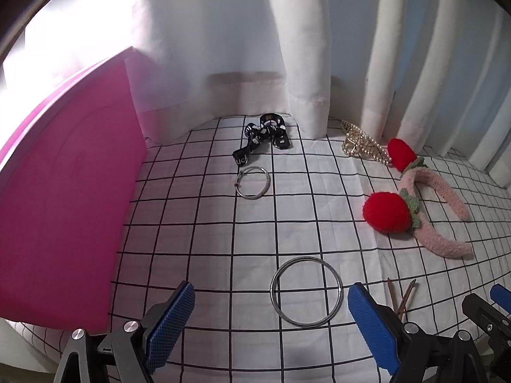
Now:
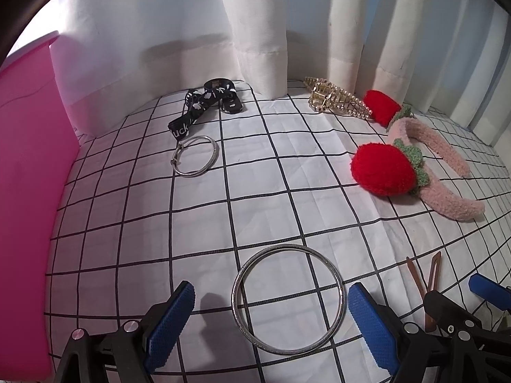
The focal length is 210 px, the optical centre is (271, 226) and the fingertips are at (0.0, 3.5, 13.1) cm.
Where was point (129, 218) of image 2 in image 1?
[200, 221]
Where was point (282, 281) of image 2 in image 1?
[303, 279]
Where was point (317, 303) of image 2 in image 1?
[323, 297]
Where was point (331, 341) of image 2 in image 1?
[328, 322]
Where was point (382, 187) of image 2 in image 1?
[381, 226]
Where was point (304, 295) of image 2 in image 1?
[316, 290]
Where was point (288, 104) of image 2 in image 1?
[325, 145]
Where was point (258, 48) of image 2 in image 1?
[308, 98]
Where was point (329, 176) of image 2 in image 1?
[346, 212]
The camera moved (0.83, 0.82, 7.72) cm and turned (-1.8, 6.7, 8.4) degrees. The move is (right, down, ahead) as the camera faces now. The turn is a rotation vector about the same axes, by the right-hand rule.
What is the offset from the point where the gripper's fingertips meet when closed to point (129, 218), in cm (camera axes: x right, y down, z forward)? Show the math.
Same point in image 1: (200, 221)
Lens distortion: too large to triangulate
Depth ≈ 14.4 cm
Right of the camera ≈ -11.6 cm
Down from the camera ≈ -0.7 cm
Offset = (right, down, depth) - fingertips = (-11.6, -0.7, 14.4) - (0.0, 3.5, 13.1) = (-11.6, -4.2, 1.3) cm
Between the fingers? no
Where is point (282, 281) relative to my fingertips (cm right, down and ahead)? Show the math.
Same point in image 1: (303, 279)
Lens distortion: too large to triangulate
Depth ≈ 13.0 cm
Right of the camera = (x - centre x) * depth / focal length = (282 - 271) * 13.0 / 210 = 0.7 cm
Down from the camera = (y - centre y) * depth / focal length = (281 - 226) * 13.0 / 210 = 3.4 cm
Offset = (right, down, depth) - fingertips = (0.7, 3.4, 13.0) - (0.0, 3.5, 13.1) = (0.7, -0.1, -0.1) cm
Between the fingers? yes
